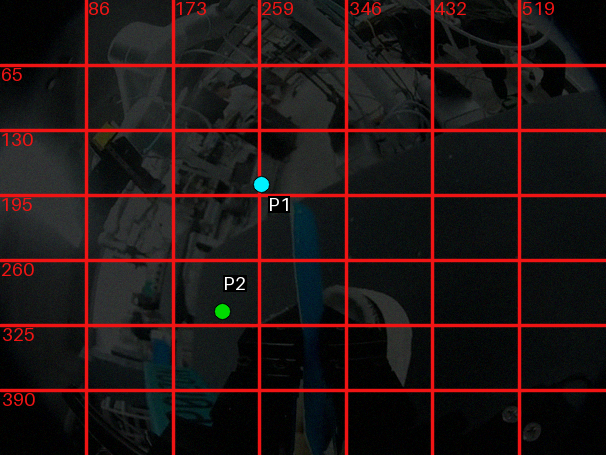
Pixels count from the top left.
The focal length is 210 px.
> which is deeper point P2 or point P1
point P1
